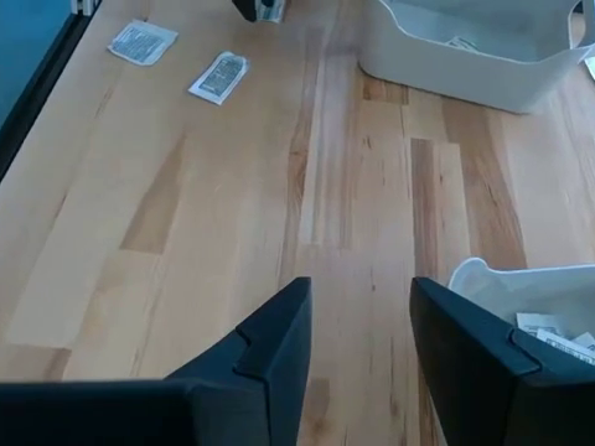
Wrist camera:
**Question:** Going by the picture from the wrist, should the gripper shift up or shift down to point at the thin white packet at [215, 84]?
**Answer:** Up.

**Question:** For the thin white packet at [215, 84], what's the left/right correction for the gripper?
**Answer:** Left 11.4 centimetres.

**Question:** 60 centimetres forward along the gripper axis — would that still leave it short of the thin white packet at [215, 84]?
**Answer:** No.

